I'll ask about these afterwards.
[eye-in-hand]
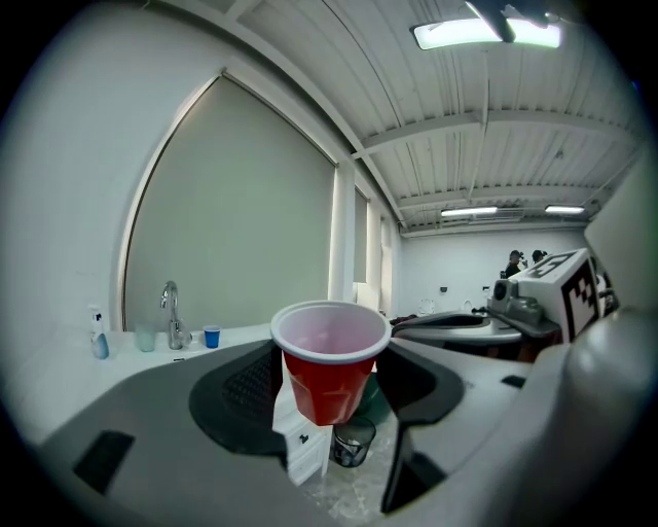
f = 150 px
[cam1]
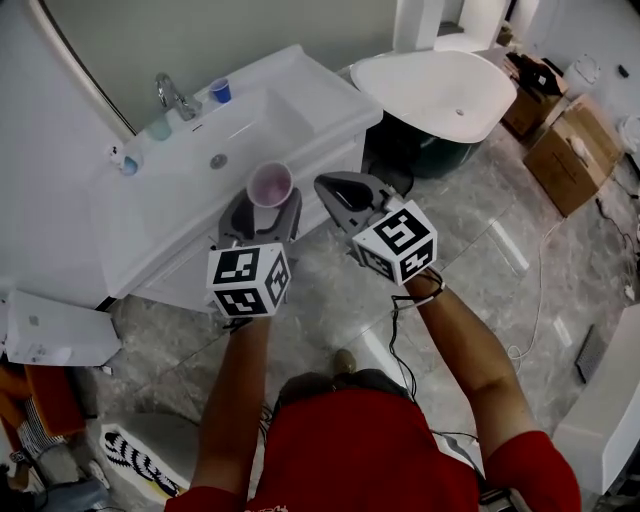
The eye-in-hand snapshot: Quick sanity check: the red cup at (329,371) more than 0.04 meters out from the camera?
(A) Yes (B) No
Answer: (A) Yes
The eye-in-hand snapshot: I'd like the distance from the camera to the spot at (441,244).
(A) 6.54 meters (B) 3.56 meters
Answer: (B) 3.56 meters
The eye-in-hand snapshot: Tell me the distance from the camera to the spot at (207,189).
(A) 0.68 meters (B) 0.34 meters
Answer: (A) 0.68 meters
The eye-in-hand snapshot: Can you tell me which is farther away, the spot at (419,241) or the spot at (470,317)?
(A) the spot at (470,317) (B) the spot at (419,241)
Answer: (B) the spot at (419,241)
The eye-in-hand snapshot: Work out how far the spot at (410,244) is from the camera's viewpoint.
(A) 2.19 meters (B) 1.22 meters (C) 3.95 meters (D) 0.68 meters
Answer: (C) 3.95 meters
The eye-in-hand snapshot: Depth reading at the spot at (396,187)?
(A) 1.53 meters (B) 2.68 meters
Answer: (B) 2.68 meters
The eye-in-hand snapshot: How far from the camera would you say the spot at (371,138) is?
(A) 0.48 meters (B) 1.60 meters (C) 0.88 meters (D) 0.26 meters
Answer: (B) 1.60 meters
